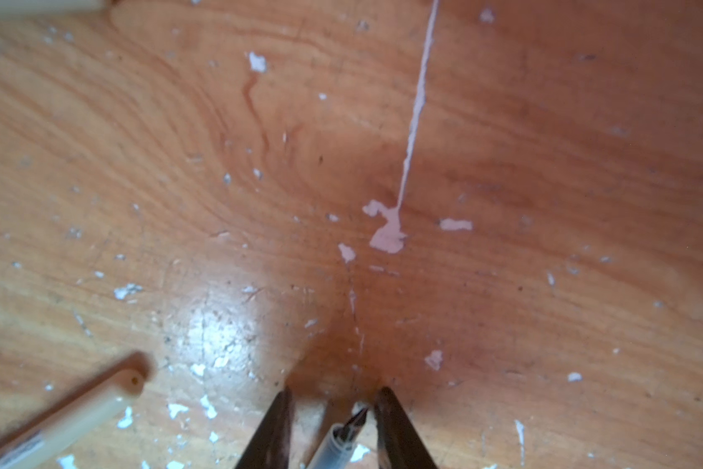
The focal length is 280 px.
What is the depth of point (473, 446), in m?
0.103
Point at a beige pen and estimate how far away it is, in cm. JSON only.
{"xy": [3, 467], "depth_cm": 9.1}
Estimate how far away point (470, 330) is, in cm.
9.4
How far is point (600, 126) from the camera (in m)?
0.082
